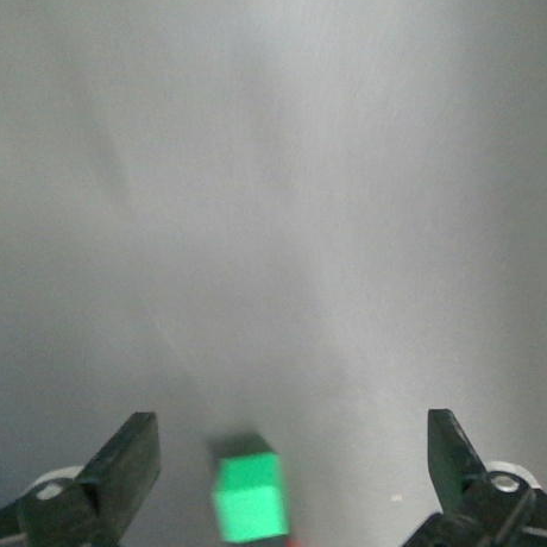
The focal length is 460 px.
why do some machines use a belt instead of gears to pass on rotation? A belt runs quietly, spans longer gaps between shafts and can absorb some shock.
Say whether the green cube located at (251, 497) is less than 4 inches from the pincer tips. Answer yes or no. no
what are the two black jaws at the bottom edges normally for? gripping and holding objects
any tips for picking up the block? Center it between the jaws and close slowly on two opposite sides so it doesn't twist.
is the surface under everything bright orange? no, it's grey
